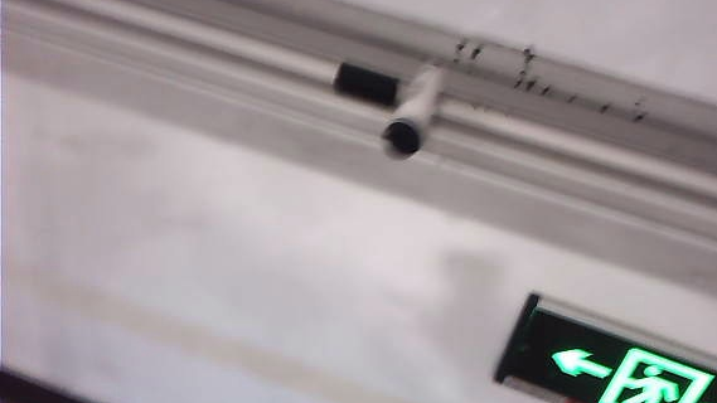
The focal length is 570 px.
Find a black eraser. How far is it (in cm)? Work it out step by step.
Position in the image: (357, 81)
Endpoints: (337, 75), (396, 93)
Size in pixels = sqrt((396 - 337)^2 + (93 - 75)^2) = 62 px
True size: about 3.3 cm
Distance = focal length * true size / size in pixels = 570 * 3.3 / 62 = 30.3 cm
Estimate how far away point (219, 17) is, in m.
0.338
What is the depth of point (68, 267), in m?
0.687
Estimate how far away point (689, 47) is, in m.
0.288
